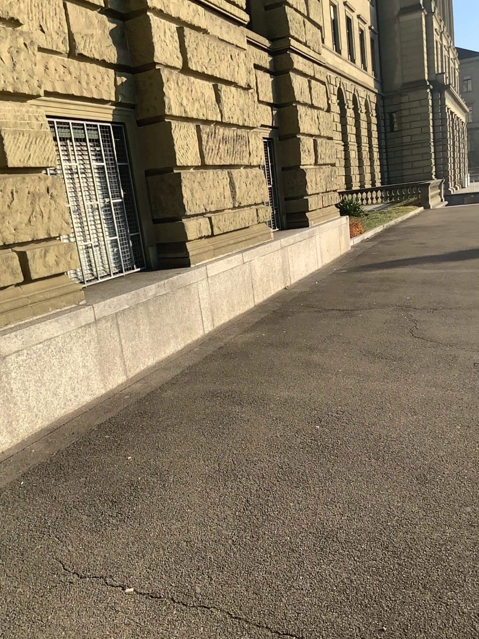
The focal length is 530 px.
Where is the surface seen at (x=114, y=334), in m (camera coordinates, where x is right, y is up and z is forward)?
(-1.00, -0.18, 4.31)

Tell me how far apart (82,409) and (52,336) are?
571 millimetres

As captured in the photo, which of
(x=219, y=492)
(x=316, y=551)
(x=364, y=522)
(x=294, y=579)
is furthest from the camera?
(x=219, y=492)

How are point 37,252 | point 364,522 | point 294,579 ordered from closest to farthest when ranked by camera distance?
1. point 294,579
2. point 364,522
3. point 37,252

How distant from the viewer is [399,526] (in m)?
2.31

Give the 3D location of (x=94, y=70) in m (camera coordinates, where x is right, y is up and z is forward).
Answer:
(-1.33, 2.25, 4.94)

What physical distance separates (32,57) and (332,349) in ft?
10.8

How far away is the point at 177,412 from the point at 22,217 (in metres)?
1.74

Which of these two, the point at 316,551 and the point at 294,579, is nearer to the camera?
the point at 294,579

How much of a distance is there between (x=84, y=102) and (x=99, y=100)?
0.40m

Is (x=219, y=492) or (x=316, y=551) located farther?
(x=219, y=492)

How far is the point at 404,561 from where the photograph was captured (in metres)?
2.10

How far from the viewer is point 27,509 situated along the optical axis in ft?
8.86

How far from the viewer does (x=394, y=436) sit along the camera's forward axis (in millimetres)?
3076

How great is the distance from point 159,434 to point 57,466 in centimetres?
64

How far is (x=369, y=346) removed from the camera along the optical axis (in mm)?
4699

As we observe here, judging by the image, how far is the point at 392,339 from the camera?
15.8 ft

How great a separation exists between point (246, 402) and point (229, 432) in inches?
18.8

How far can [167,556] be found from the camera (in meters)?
2.25

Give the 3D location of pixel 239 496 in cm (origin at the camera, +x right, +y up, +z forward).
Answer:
(1, -91, 263)

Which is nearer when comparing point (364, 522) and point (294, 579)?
point (294, 579)

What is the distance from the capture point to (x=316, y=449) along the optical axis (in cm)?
302

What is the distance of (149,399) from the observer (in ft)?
13.0
